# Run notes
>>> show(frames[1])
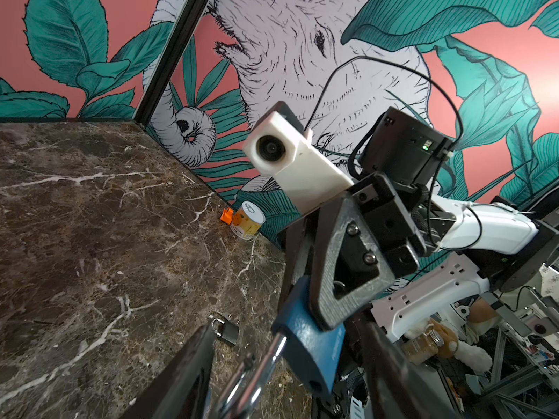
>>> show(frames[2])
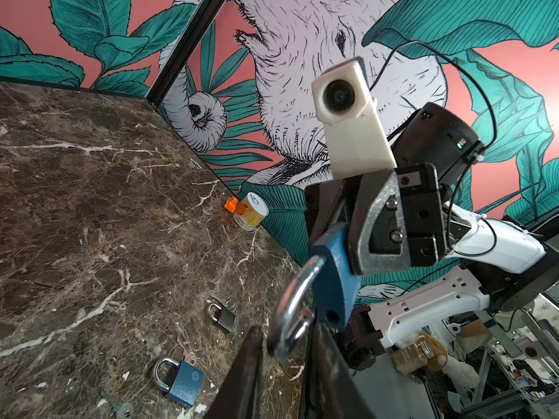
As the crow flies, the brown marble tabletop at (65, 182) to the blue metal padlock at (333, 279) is 43.5cm.
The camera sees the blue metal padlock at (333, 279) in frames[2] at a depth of 10.3cm.
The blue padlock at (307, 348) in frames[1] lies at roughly 10.2cm from the camera.
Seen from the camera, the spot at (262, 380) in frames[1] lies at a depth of 8.7cm.
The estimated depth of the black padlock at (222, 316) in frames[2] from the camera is 40.0cm.
